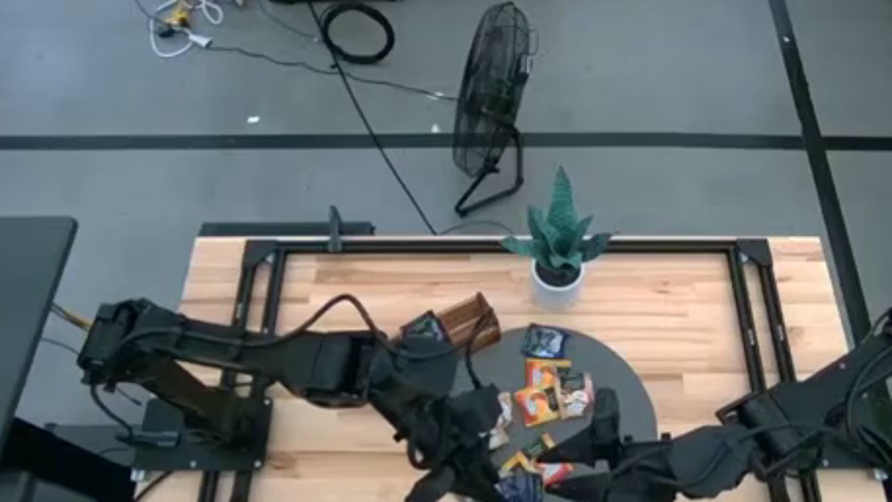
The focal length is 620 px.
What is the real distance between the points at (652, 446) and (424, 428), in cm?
24.2
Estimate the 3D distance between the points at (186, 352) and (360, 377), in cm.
17.8
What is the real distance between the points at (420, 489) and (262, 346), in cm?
22.2
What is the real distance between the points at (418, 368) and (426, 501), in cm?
13.2
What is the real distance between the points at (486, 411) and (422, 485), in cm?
9.9
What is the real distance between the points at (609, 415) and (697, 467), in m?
0.099
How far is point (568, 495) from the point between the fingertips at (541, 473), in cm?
3.8
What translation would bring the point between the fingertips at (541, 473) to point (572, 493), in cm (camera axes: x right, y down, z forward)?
3.5, 2.1, -0.6
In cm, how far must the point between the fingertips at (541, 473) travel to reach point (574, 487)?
4.1
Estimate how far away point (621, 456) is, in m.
0.654
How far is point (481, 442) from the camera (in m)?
0.714
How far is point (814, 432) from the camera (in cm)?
60.8
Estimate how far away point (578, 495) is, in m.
0.691
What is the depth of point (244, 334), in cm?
64.8
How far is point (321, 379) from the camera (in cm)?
63.3
